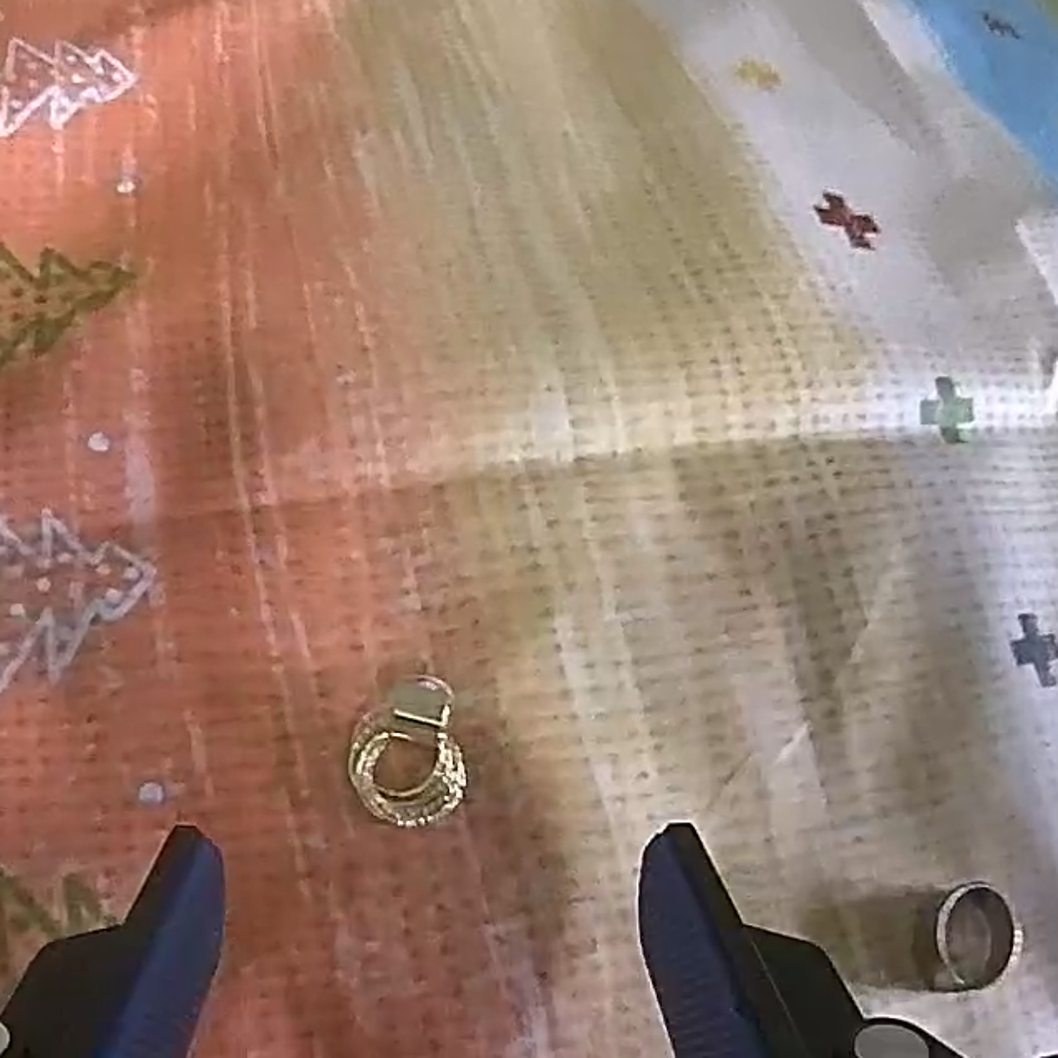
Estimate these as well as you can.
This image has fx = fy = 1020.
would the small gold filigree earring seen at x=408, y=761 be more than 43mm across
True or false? False
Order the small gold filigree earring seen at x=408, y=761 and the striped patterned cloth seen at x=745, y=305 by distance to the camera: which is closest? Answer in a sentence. Looking at the small gold filigree earring seen at x=408, y=761 and the striped patterned cloth seen at x=745, y=305, what sits nearer the lens is the small gold filigree earring.
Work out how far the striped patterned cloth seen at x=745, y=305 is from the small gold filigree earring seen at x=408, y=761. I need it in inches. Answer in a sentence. The distance of the striped patterned cloth seen at x=745, y=305 from the small gold filigree earring seen at x=408, y=761 is about 5.0in.
